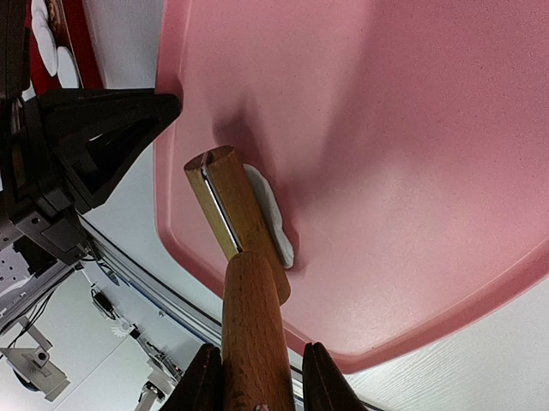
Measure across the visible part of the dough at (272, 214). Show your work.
True size ≈ 6.4 cm
Endpoints: (253, 166), (292, 265)
Size in pixels = √((292 − 253)² + (265 − 166)²) = 106 px
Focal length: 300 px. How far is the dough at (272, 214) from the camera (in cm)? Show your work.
Distance from the camera = focal length × true size / size in pixels = 300 × 6.4 / 106 = 18.1 cm
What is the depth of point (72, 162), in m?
0.12
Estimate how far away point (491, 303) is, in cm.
12.0
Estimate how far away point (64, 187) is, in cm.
11.3
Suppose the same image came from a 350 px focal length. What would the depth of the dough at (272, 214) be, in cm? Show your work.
Distance from the camera = focal length × true size / size in pixels = 350 × 6.4 / 106 = 21.1 cm
